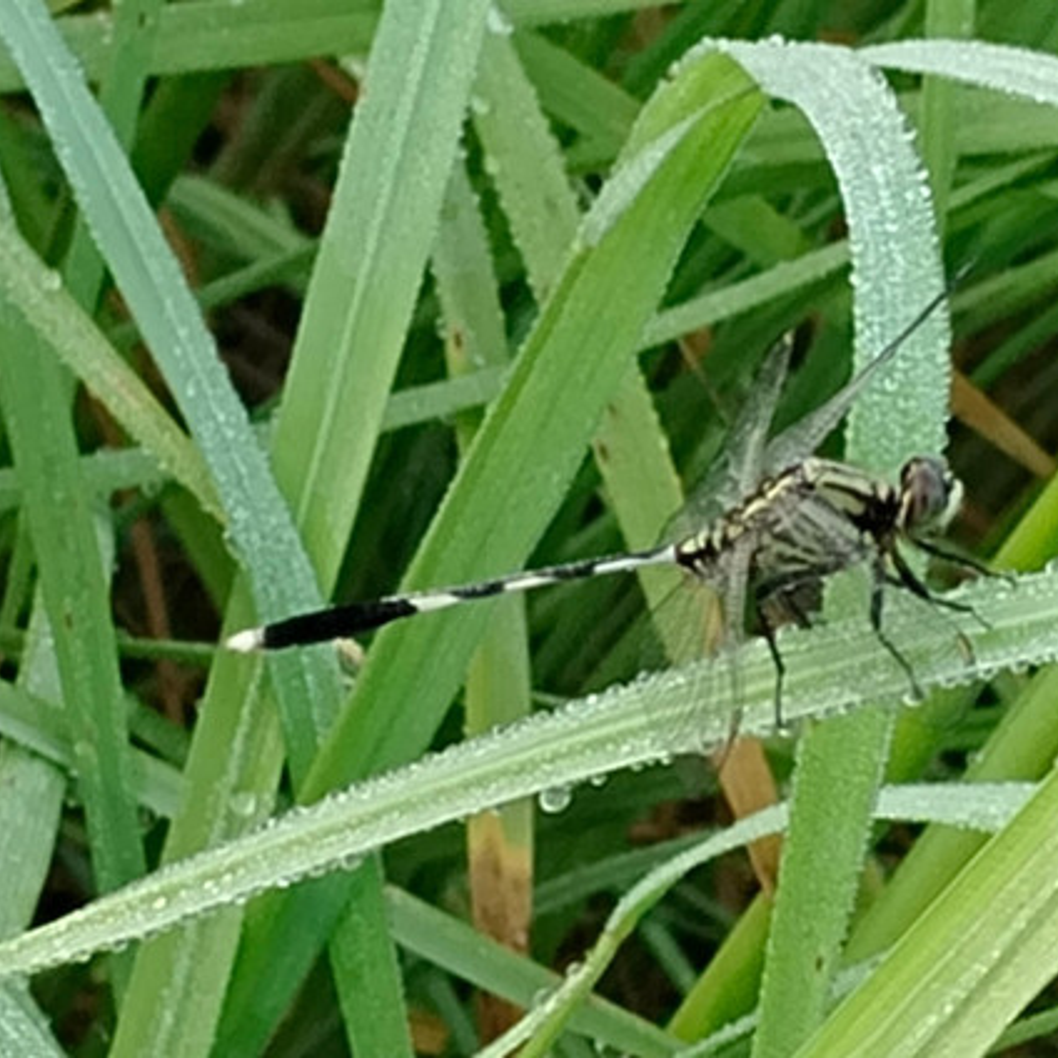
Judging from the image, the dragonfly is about 4.7 centimetres long.
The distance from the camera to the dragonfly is 21.2 centimetres.
